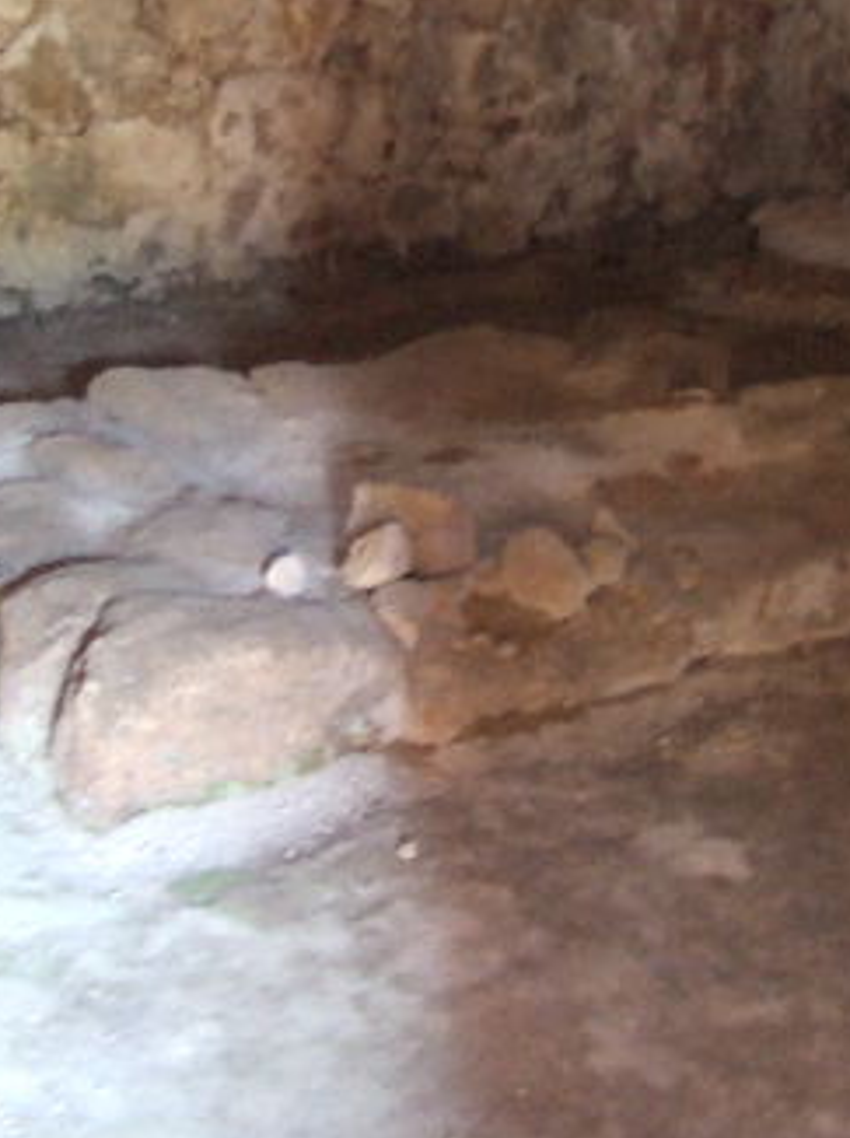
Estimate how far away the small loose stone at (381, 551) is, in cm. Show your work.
Edges: (338, 557), (415, 557)
Physical size ≈ 7.7 cm
Size in the image = 415 - 338 = 77 px
Focal length ≈ 2020 px
Depth = focal length · physical size / size in the image = 2020 · 7.7 / 77 = 202.0 cm
